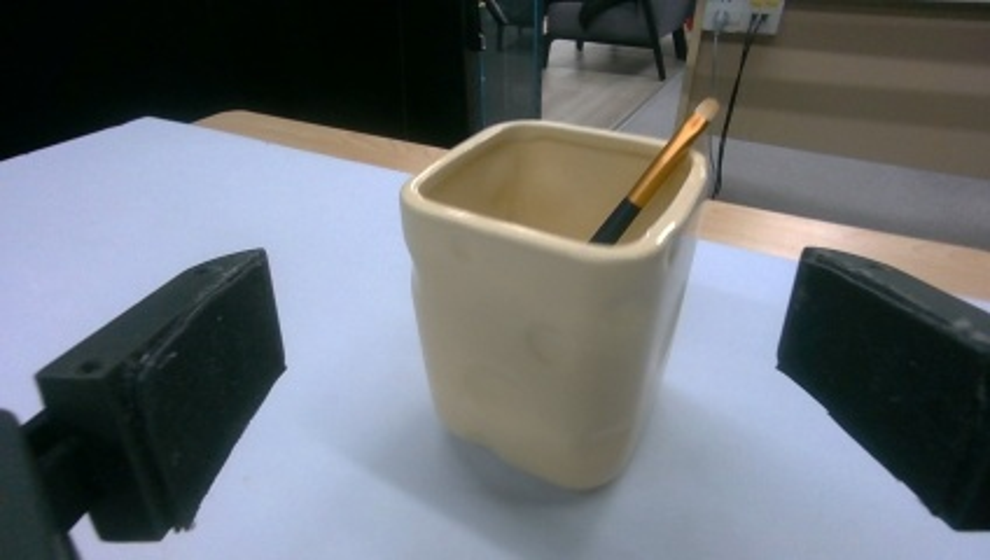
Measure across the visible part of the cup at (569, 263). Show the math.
Actual size ≈ 14.1 cm
Endpoints: (554, 122), (593, 488)
Apparent size = sqrt((593 - 554)^2 + (488 - 122)^2) = 368 px
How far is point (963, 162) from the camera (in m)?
1.163
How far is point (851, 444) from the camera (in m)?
0.204
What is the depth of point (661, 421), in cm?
21.8
